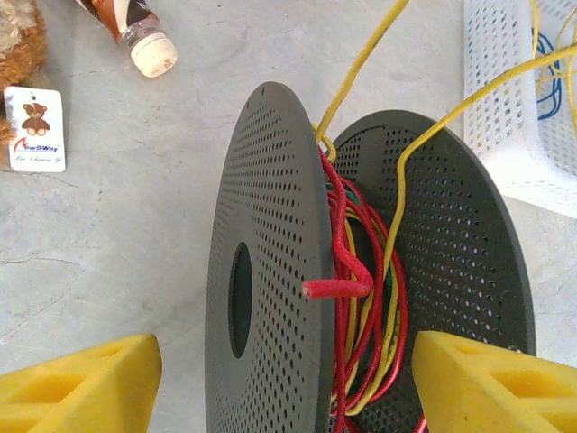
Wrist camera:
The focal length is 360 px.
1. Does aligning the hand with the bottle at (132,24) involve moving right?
No
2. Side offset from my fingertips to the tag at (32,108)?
Roughly 17 cm to the left.
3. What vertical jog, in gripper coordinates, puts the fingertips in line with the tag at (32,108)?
Go 4 cm up.
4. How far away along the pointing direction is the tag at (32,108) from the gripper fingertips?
17 cm in the pointing direction.
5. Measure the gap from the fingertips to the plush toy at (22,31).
25 cm away.
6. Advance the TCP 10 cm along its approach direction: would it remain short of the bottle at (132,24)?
Yes
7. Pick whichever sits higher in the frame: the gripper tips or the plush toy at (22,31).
The plush toy at (22,31) is higher in the frame.
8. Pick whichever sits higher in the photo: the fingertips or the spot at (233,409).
The fingertips are higher in the photo.
